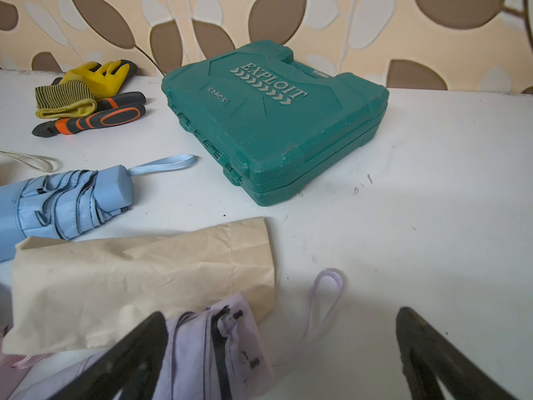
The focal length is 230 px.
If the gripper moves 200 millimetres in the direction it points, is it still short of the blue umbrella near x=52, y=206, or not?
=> No.
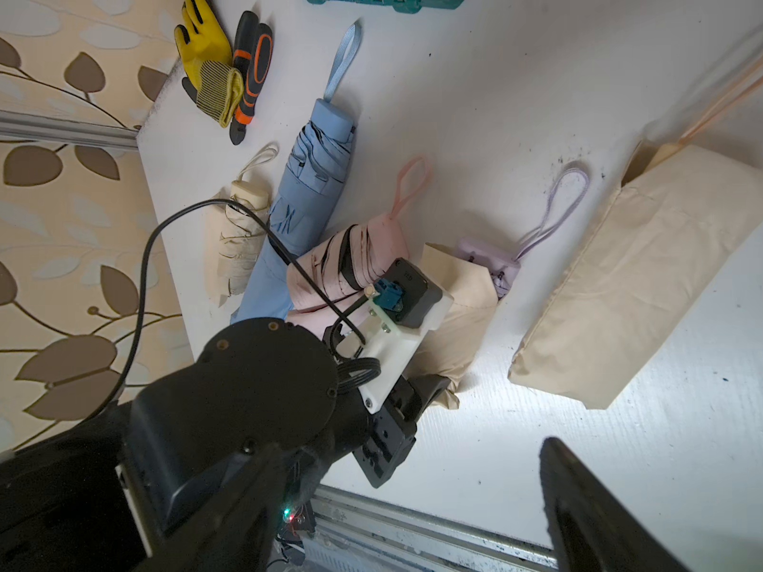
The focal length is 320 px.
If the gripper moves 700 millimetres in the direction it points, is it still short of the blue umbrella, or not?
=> No.
